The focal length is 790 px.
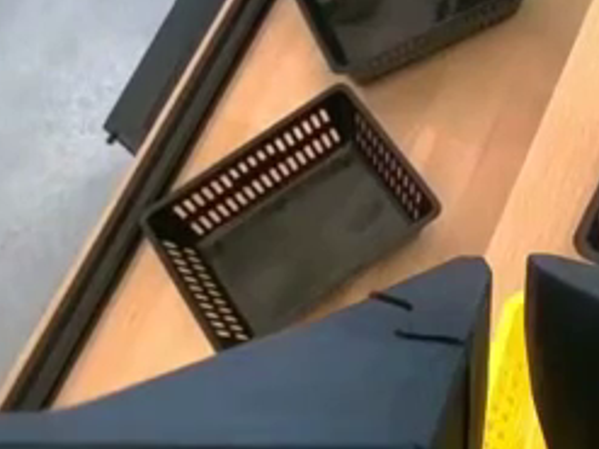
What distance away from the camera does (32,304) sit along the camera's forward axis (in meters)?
1.502

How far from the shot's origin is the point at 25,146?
163.6 cm

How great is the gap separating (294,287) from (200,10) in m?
0.679

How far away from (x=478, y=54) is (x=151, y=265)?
0.275 m

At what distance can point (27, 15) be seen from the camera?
1756 millimetres

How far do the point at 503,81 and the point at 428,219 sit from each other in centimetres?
14.1

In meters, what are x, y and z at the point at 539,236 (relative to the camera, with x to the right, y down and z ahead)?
(0.111, 0.006, 0.354)

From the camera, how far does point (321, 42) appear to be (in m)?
0.531

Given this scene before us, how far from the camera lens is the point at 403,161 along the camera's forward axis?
48.3cm

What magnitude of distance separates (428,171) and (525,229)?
18.6cm

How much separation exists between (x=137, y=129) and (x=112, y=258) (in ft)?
1.741

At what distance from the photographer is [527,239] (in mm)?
355

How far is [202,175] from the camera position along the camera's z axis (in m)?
0.516

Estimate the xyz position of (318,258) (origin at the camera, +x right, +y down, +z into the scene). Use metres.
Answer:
(0.015, 0.022, 0.532)

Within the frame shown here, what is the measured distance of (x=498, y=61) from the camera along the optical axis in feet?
1.816

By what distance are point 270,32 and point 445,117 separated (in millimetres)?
155

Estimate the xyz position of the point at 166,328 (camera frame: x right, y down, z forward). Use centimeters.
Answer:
(-8.4, 6.7, 54.3)

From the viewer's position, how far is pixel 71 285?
55.5 centimetres
